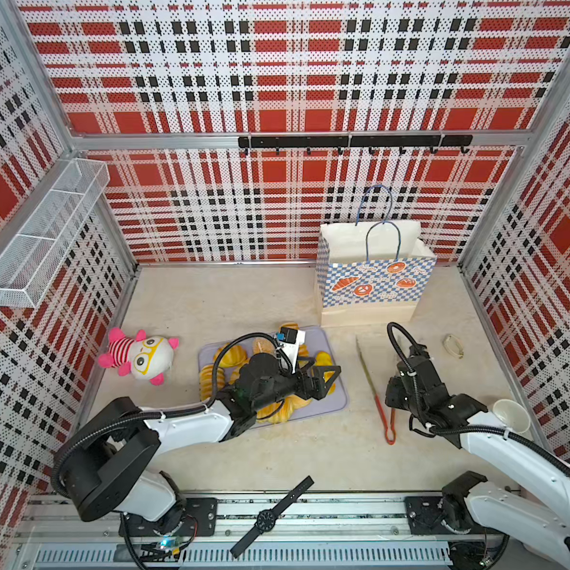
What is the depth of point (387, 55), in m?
0.778
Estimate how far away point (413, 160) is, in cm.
98.4
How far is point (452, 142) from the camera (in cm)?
89.9
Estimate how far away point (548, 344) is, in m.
0.891
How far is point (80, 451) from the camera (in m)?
0.454
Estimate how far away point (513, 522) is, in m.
0.546
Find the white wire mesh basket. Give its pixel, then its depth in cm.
(20, 277), 69.2 cm
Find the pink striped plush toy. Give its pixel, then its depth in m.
(142, 356), 0.917 m
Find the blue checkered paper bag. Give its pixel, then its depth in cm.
(372, 268), 88.8 cm
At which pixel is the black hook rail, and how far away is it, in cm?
(307, 142), 89.9 cm
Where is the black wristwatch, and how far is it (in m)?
(266, 520), 0.741 m
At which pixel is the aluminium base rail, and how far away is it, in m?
(315, 530), 0.740 m
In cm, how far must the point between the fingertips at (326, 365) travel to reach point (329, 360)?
17.6
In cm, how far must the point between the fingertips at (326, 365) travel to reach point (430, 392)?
23.2
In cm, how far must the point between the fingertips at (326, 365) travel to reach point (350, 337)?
24.3
